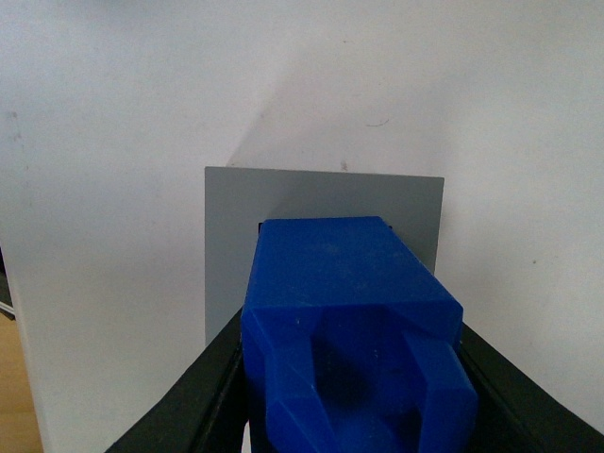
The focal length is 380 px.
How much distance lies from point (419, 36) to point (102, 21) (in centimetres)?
17.4

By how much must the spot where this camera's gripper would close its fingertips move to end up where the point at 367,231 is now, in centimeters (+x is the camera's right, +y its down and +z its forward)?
(1.1, -2.2, 1.1)

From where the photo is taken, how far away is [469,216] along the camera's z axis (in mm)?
233

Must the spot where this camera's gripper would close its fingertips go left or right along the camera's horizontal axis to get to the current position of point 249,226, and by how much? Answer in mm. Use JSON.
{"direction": "left", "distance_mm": 25}

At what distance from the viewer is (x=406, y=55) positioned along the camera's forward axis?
8.52 inches

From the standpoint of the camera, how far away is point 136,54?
0.653ft

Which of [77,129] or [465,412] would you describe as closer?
[465,412]

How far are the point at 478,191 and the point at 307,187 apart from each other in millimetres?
152

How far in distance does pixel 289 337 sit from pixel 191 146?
164mm

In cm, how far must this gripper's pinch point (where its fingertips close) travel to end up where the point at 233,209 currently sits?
5.0

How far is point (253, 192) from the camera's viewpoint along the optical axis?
12.5 centimetres

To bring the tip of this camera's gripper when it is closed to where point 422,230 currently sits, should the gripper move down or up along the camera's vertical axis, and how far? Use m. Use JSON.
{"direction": "up", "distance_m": 0.023}

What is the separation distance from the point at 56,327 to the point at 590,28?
0.363 m

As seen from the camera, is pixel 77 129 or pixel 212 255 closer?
pixel 212 255

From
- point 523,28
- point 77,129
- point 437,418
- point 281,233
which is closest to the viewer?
point 437,418

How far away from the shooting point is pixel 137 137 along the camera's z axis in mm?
204

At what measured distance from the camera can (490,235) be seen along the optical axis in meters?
0.238

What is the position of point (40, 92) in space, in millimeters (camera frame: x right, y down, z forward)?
(-138, -73, 195)

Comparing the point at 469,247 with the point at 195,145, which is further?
the point at 469,247

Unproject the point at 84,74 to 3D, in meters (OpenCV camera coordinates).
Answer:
(-0.115, -0.083, 0.197)

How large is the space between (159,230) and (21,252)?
0.246ft

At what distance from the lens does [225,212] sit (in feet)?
0.413

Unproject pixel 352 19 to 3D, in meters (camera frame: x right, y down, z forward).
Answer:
(0.028, -0.119, 0.210)

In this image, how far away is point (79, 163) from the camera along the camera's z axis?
202 millimetres

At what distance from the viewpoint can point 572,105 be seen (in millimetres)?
234

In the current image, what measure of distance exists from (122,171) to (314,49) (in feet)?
0.415

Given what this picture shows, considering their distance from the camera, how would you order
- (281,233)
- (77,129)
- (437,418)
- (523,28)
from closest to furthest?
(437,418)
(281,233)
(77,129)
(523,28)
